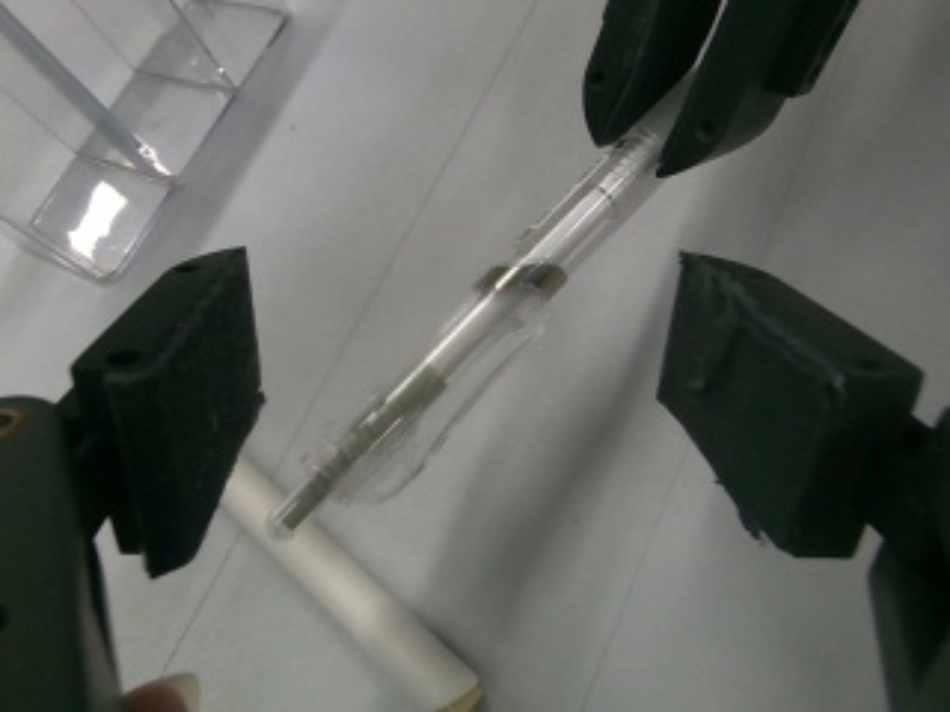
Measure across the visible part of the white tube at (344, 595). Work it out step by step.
Actual size ≈ 1.3 cm
Opposite edges: (326, 614), (366, 574)
Size in the image = sqrt((366 - 326)^2 + (614 - 574)^2) = 57 px
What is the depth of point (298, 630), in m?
0.16
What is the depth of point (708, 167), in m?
0.17
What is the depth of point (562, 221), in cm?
11.9
